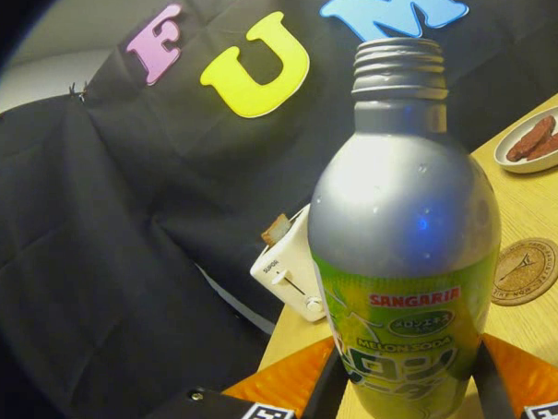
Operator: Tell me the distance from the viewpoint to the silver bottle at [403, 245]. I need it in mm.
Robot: ~70 mm
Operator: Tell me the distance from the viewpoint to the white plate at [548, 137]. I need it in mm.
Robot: ~349 mm
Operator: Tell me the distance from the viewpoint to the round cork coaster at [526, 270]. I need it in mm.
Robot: ~221 mm
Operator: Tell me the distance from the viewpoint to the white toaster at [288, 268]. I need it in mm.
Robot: ~476 mm
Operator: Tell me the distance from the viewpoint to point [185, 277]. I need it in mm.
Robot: ~912 mm
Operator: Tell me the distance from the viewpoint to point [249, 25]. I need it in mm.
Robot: ~779 mm
